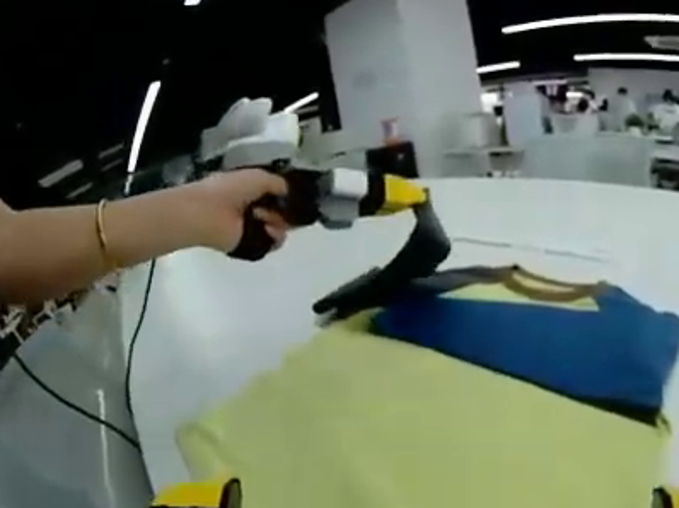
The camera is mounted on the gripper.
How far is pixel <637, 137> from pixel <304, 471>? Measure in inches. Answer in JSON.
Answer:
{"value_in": 46.7}
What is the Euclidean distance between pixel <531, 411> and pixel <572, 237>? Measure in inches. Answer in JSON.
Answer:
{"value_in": 15.7}
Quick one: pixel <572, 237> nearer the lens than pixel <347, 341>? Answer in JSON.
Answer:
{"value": false}
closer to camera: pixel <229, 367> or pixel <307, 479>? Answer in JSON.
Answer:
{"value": "pixel <307, 479>"}
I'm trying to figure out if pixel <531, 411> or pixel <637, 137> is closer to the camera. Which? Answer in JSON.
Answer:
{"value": "pixel <531, 411>"}
